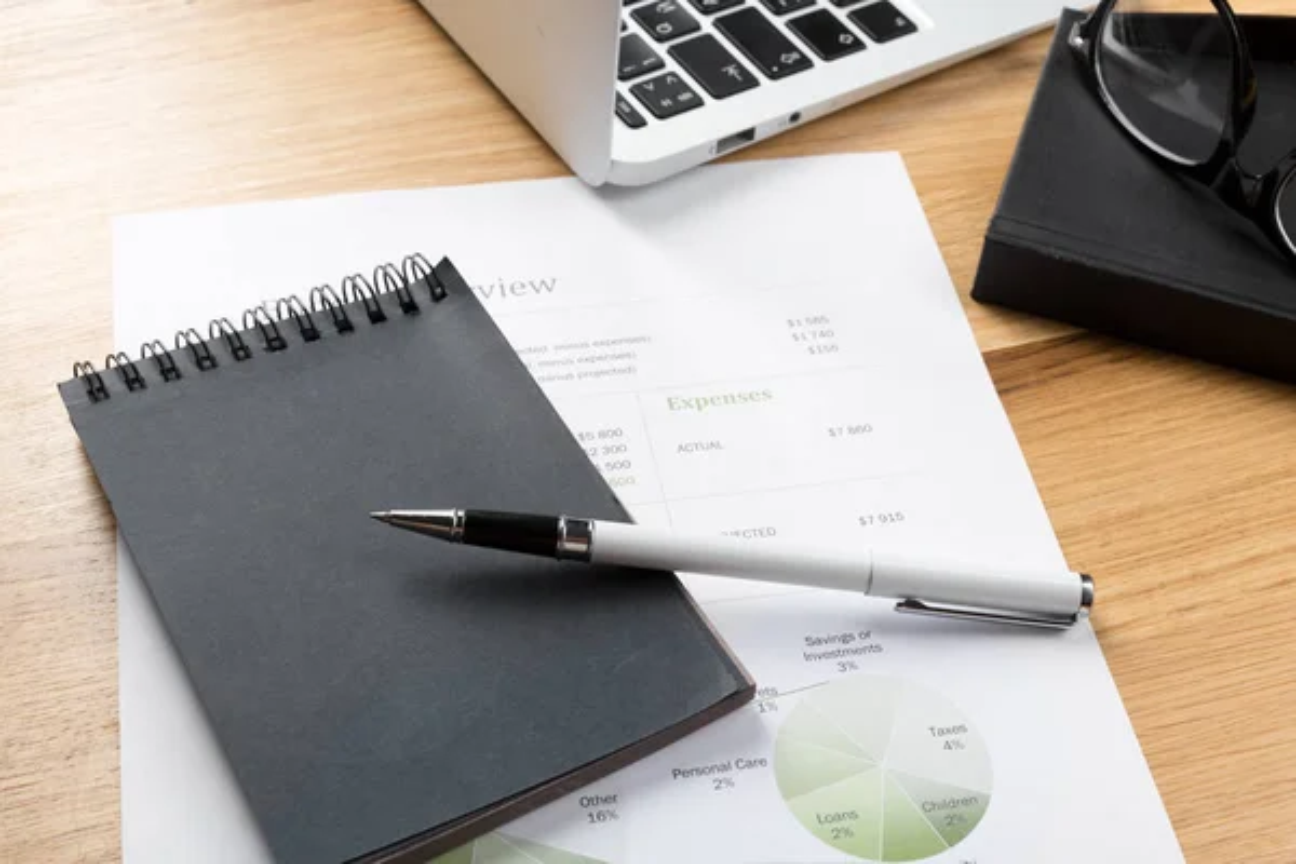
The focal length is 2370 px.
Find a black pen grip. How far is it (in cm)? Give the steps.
Pixel: (510, 532)
Endpoints: (465, 525), (556, 538)
Apparent span = √((556 − 465)² + (538 − 525)²) = 92 px
Physical span ≈ 1.9 cm
Distance from the camera = focal length × physical span / apparent span = 2370 × 1.9 / 92 = 48.9 cm
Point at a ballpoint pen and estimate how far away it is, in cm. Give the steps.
Pixel: (772, 562)
Endpoints: (376, 517), (1089, 601)
Apparent span = √((1089 − 376)² + (601 − 517)²) = 718 px
Physical span ≈ 15.0 cm
Distance from the camera = focal length × physical span / apparent span = 2370 × 15.0 / 718 = 49.5 cm
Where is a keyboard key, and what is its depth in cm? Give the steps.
Pixel: (713, 65)
Endpoints: (677, 44), (748, 89)
Apparent span = √((748 − 677)² + (89 − 44)²) = 84 px
Physical span ≈ 2.1 cm
Distance from the camera = focal length × physical span / apparent span = 2370 × 2.1 / 84 = 59.2 cm
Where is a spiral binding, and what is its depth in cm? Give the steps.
Pixel: (271, 327)
Endpoints: (85, 383), (435, 275)
Apparent span = √((435 − 85)² + (383 − 275)²) = 366 px
Physical span ≈ 8.2 cm
Distance from the camera = focal length × physical span / apparent span = 2370 × 8.2 / 366 = 53.1 cm
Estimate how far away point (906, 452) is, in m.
0.537
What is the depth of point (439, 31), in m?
0.623
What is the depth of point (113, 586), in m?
0.498
